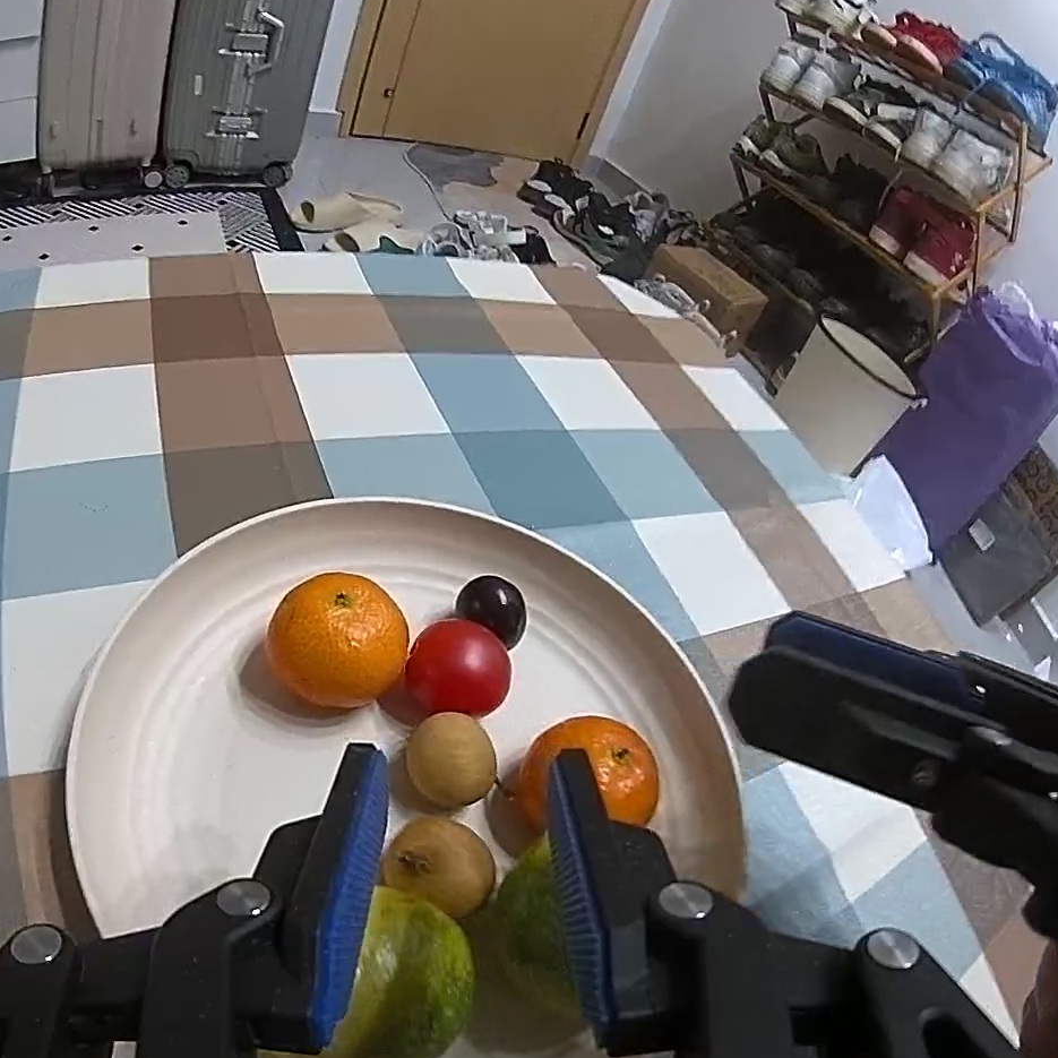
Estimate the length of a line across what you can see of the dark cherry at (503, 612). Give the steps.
Physical size ≈ 2.5 cm
Opposite edges: (463, 587), (526, 627)
Size in pixels = sqrt((526 - 463)^2 + (627 - 587)^2) = 75 px
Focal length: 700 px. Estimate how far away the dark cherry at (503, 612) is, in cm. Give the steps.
Distance from the camera = focal length * physical size / size in pixels = 700 * 2.5 / 75 = 23.3 cm
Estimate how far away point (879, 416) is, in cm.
108.4
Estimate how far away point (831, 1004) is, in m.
0.061
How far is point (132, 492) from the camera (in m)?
0.243
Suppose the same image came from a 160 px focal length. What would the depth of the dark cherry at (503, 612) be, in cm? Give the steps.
Distance from the camera = focal length * physical size / size in pixels = 160 * 2.5 / 75 = 5.3 cm
